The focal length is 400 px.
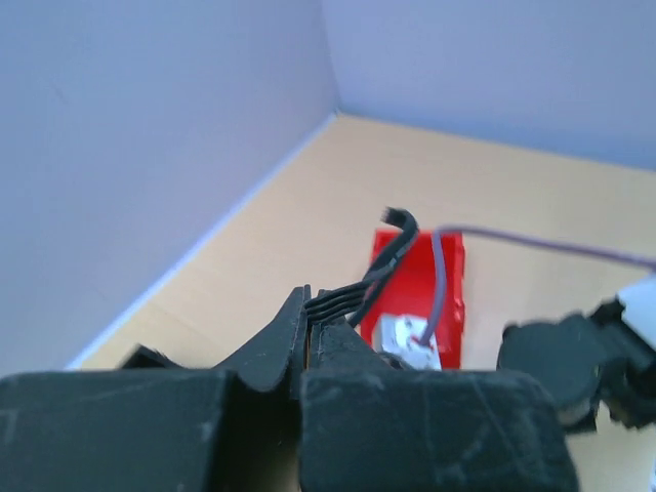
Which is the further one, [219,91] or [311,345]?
[219,91]

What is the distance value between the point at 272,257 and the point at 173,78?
31.7 centimetres

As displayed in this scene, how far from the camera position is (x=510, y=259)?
0.592m

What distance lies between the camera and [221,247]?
2.400ft

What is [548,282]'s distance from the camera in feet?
1.822

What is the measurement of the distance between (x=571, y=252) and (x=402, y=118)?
47.8 centimetres

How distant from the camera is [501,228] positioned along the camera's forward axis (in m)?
0.634

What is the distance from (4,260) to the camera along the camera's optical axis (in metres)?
0.496

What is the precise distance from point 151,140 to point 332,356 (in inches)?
24.34

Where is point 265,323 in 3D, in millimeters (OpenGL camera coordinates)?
(-97, -107, -603)

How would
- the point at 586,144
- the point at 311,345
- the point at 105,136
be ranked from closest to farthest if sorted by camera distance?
1. the point at 311,345
2. the point at 105,136
3. the point at 586,144

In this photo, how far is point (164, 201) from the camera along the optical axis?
0.662 m

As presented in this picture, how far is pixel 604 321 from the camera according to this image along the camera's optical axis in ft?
0.969

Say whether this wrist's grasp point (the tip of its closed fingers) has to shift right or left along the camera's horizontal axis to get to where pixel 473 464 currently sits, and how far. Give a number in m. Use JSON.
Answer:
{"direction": "right", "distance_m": 0.016}

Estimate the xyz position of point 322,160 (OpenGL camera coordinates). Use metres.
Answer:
(-0.018, 0.194, -0.850)

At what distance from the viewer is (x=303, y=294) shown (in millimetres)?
138

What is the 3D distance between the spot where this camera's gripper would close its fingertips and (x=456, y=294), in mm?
366

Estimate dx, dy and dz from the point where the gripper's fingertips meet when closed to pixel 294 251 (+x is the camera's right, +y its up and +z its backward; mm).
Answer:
(-56, 17, -540)

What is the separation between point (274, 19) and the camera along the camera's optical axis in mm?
721

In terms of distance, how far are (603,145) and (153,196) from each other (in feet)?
2.520

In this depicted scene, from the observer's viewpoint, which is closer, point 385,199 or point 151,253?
point 151,253

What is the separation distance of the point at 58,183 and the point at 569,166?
0.796 metres

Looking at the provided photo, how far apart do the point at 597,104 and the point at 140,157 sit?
2.410 feet

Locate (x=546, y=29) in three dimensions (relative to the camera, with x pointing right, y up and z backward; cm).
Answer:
(33.9, 35.0, -62.3)

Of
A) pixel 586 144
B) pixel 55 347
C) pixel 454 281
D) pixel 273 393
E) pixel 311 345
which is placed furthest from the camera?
pixel 586 144

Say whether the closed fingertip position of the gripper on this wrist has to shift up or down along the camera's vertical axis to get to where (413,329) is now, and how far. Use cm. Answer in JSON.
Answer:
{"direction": "down", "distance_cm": 4.3}

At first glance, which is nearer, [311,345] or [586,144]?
[311,345]
